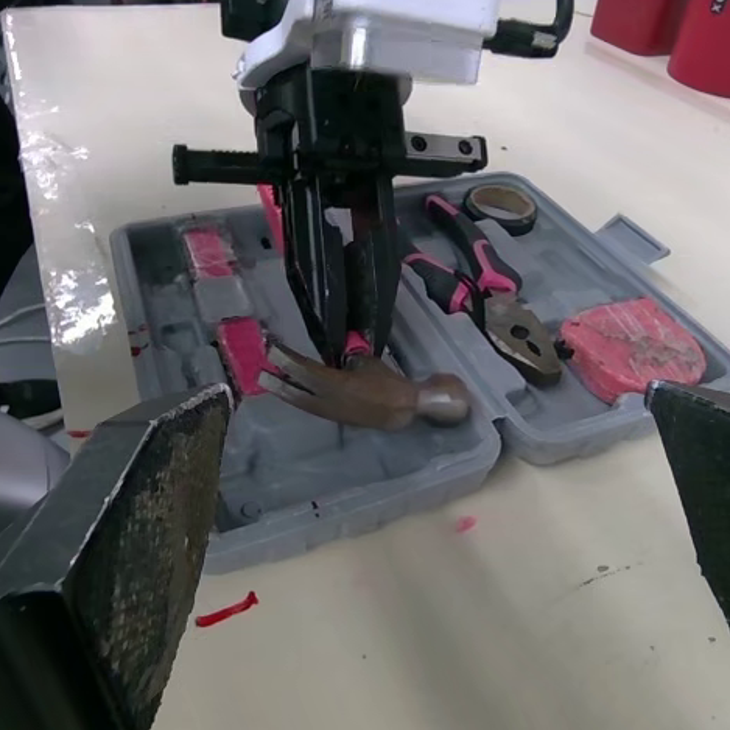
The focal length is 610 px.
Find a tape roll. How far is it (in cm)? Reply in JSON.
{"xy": [500, 203], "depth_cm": 35.7}
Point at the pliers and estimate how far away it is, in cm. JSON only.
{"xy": [486, 294], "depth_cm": 29.1}
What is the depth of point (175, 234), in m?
0.312
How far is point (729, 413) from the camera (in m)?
0.079
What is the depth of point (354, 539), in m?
0.209
